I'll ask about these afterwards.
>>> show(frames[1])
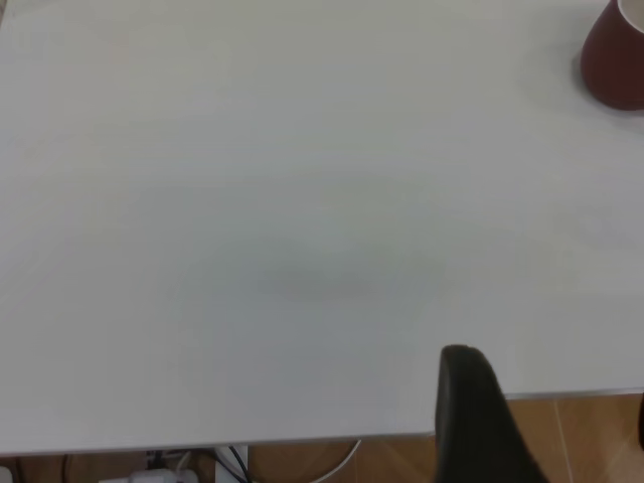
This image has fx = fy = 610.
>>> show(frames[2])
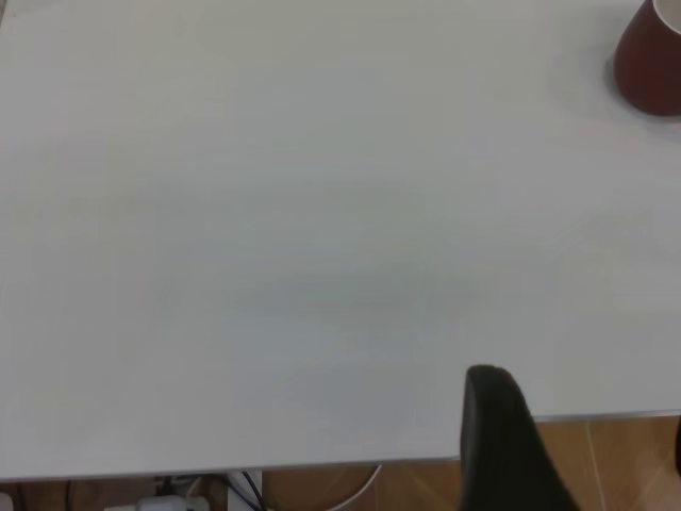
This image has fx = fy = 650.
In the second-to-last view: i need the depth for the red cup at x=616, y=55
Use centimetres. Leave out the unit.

49.3

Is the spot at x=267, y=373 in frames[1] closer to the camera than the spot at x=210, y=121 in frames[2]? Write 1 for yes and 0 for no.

1

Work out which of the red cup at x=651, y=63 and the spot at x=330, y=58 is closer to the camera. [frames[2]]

red cup at x=651, y=63

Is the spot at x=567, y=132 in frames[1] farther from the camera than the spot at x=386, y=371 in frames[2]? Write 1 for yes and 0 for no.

1

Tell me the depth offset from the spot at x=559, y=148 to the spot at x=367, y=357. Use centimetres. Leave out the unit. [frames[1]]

-7.4

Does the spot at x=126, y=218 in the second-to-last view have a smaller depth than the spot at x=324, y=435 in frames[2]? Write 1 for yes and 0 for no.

0

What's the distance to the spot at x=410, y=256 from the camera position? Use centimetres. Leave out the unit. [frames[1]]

49.2

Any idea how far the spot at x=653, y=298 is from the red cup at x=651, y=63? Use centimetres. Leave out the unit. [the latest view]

17.8

